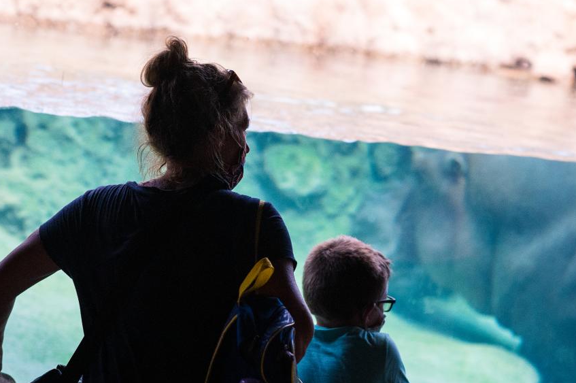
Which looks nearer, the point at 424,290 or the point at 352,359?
the point at 352,359

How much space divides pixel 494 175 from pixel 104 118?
4205 mm

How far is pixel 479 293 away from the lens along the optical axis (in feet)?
25.0

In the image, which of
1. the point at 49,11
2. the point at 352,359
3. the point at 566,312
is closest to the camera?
the point at 352,359

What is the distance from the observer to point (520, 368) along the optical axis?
8091 millimetres

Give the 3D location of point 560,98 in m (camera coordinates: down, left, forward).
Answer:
(-0.67, -1.93, 4.91)

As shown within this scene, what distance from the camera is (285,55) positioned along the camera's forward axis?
444 cm

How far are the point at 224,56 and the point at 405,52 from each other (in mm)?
1199

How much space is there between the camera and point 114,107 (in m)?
4.87

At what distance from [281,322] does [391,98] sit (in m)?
3.97

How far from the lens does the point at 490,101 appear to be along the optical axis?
4.93 meters

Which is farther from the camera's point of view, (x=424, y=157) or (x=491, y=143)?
(x=424, y=157)

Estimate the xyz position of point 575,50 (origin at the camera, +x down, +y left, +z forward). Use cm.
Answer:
(-98, -199, 477)

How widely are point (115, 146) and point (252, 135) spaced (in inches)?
74.1

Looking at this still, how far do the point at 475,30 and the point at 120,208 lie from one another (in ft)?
12.5

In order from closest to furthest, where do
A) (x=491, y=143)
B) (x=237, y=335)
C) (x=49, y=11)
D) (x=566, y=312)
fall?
(x=237, y=335), (x=49, y=11), (x=491, y=143), (x=566, y=312)

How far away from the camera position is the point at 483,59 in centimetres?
460

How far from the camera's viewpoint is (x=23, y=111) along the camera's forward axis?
7275 millimetres

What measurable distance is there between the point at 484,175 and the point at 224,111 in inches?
240

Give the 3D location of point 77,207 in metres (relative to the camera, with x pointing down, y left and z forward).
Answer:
(0.03, 0.42, 1.33)

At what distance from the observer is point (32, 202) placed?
727cm

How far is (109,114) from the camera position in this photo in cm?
500

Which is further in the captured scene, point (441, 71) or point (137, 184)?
point (441, 71)
